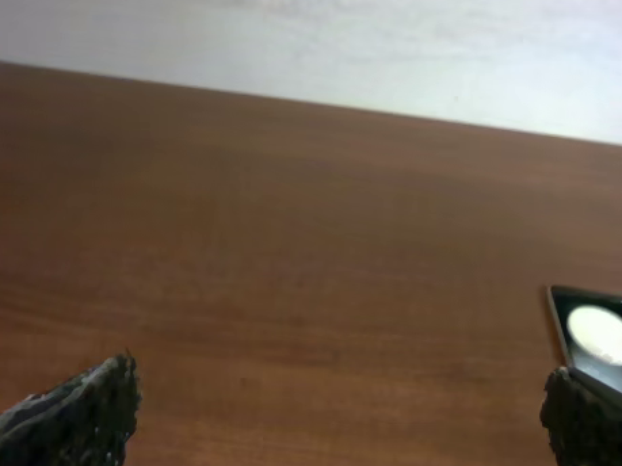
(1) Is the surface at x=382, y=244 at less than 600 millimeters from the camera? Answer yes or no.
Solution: yes
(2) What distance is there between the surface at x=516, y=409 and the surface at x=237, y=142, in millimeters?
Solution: 405 millimeters
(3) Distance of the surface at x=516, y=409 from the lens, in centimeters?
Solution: 28.8 centimeters
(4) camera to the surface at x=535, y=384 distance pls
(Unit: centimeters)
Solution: 30.3 centimeters
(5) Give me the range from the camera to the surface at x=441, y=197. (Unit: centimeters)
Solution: 47.6 centimeters
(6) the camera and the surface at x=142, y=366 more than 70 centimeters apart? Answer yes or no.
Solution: no
